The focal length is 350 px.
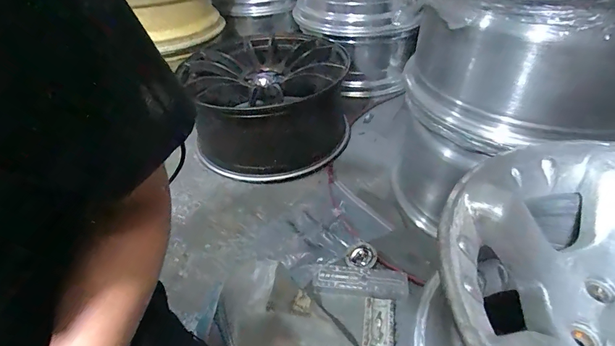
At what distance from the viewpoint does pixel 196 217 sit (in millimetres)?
870

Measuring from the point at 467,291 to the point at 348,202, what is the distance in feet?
1.926

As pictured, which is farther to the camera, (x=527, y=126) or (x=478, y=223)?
(x=527, y=126)

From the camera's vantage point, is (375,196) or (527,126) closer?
(527,126)

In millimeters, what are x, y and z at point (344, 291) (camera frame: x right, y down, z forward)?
(73, 234, 685)

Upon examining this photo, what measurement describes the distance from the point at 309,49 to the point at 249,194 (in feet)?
1.643

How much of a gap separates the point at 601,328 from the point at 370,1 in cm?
102.8

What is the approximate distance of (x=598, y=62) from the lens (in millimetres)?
473

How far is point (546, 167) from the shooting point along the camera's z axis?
1.318ft

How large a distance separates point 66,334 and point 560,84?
644 mm

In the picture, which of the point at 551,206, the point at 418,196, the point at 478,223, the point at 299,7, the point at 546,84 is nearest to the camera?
the point at 478,223

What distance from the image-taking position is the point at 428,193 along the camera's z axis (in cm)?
80.0

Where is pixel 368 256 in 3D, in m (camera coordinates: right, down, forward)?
(0.127, 0.175, 0.728)

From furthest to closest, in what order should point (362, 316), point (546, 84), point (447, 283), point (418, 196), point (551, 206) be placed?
point (418, 196) → point (362, 316) → point (546, 84) → point (551, 206) → point (447, 283)

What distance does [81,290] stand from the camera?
0.917ft

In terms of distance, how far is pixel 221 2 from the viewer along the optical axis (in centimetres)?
127.3

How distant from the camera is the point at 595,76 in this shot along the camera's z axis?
0.481m

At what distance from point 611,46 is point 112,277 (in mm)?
637

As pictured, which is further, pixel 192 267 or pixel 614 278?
pixel 192 267

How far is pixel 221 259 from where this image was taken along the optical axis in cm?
76.9

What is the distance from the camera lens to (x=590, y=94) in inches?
19.40

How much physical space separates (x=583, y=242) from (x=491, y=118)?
262mm

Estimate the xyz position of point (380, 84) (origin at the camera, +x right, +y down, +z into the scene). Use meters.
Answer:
(0.254, -0.308, 1.222)
